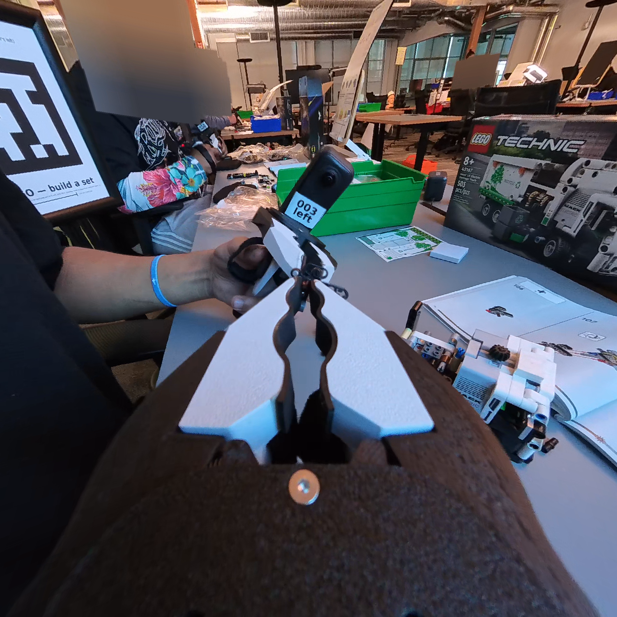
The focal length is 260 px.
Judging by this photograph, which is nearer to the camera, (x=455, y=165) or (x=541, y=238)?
(x=541, y=238)

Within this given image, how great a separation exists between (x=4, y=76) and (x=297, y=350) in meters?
0.628

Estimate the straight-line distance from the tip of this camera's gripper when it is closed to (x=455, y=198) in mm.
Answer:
519

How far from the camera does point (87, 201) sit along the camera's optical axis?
53.8cm

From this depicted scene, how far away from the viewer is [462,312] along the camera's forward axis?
338mm

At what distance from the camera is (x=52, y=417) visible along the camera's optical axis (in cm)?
21.4

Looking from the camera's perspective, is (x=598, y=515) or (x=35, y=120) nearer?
(x=598, y=515)

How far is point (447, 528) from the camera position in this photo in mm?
44

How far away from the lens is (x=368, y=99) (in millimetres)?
4911

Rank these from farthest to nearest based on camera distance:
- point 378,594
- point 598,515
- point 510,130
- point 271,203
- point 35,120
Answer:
point 271,203 → point 35,120 → point 510,130 → point 598,515 → point 378,594

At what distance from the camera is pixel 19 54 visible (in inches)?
16.41

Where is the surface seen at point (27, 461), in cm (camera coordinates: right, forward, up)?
(-20.6, 18.9, -11.2)

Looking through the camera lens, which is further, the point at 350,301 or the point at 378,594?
the point at 350,301

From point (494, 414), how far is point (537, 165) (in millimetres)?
409

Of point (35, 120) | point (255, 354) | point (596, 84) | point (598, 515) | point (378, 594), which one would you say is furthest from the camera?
point (596, 84)

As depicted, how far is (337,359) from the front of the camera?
0.084 meters

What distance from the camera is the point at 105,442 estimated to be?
0.852 feet

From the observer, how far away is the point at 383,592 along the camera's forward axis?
3.8 cm

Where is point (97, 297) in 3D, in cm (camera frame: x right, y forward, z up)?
(-28.5, 34.9, 1.5)

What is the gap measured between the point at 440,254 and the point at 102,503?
501mm

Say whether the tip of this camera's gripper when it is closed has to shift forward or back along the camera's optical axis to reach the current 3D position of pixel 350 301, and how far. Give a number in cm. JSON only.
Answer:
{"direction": "forward", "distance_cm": 22.3}

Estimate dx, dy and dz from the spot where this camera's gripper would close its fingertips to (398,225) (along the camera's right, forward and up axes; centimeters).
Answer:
(20.3, 42.8, 17.0)

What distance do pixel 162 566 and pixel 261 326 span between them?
6.6 centimetres

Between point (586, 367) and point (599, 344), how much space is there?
4.8cm

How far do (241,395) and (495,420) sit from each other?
21.1 centimetres

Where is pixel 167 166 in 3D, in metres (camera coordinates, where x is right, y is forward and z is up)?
(-0.469, 0.861, 0.471)

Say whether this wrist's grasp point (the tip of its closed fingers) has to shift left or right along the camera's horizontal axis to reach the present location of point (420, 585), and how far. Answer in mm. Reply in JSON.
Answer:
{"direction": "right", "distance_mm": 18}
